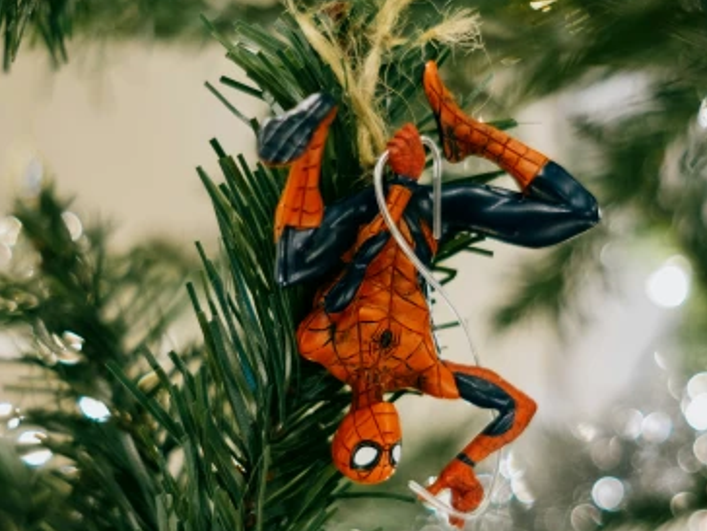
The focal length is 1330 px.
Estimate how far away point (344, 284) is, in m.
0.275
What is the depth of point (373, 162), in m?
0.291
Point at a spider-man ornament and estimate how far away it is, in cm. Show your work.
Location: (395, 284)
Edge pixels: (430, 63), (457, 518)
Size in pixels = sqrt((457 - 430)**2 + (518 - 63)**2) = 456 px
Actual size ~ 9.7 cm
Depth = focal length * actual size / size in pixels = 1330 * 9.7 / 456 = 28.3 cm
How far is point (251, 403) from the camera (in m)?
0.279
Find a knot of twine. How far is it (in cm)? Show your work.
Location: (373, 49)
Edge pixels: (340, 86), (471, 10)
Size in pixels = sqrt((471 - 340)**2 + (86 - 10)**2) = 151 px
Actual size ~ 3.2 cm
Depth = focal length * actual size / size in pixels = 1330 * 3.2 / 151 = 28.2 cm
